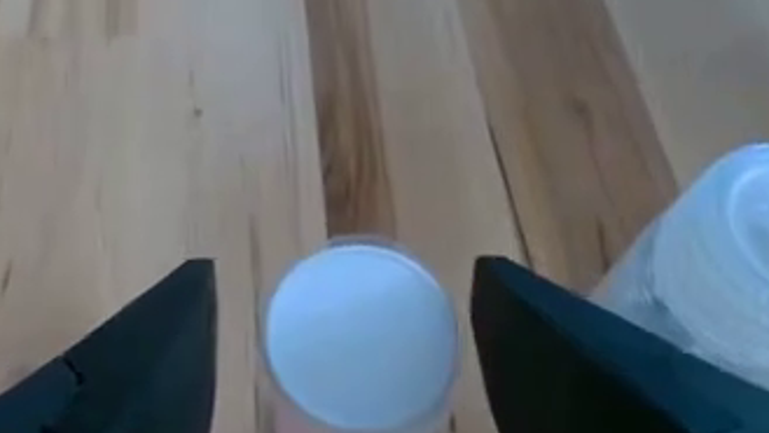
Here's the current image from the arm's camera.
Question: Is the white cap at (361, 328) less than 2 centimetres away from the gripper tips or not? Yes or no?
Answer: yes

